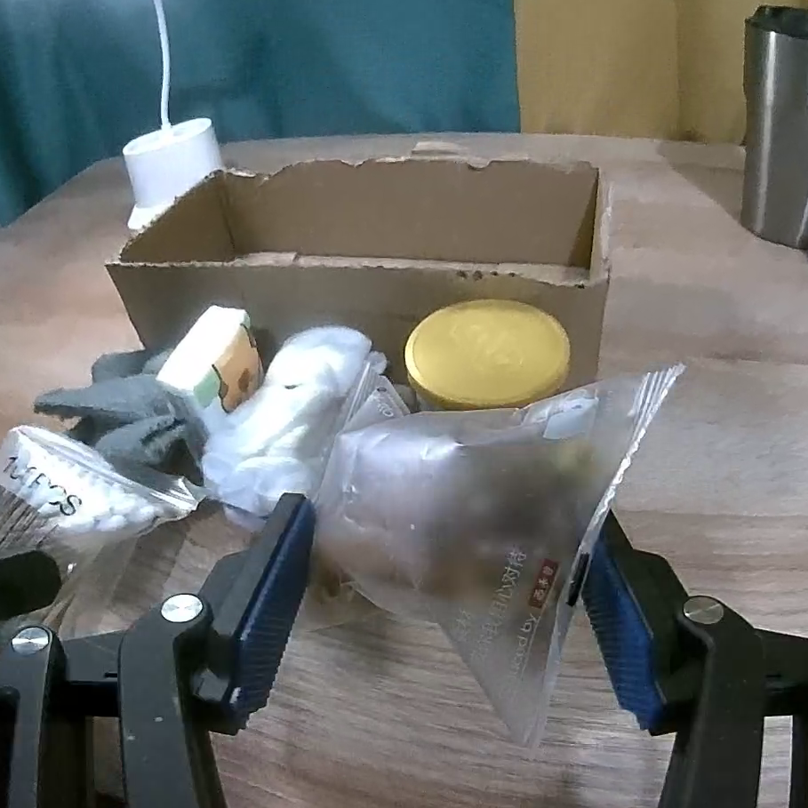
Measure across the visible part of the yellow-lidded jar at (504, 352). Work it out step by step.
Actual size ≈ 5.8 cm
Endpoints: (402, 358), (570, 349)
Size in pixels = √((570 − 402)² + (358 − 349)²) = 168 px
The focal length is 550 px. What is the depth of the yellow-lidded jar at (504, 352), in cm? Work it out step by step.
Depth = focal length × actual size / size in pixels = 550 × 5.8 / 168 = 19.0 cm
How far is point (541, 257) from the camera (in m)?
0.318
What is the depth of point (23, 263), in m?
0.430
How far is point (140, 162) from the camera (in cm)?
41.5
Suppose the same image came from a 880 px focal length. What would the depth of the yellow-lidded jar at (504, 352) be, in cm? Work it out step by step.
Depth = focal length × actual size / size in pixels = 880 × 5.8 / 168 = 30.4 cm
